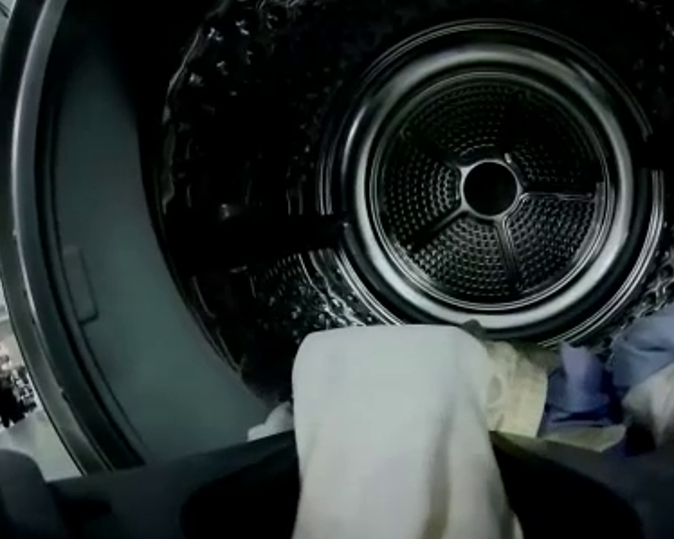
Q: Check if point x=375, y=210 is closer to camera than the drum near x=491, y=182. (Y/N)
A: N
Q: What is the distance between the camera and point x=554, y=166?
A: 349 mm from the camera.
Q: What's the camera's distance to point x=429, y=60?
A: That's 393 mm.
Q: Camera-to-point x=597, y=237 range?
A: 319 mm.
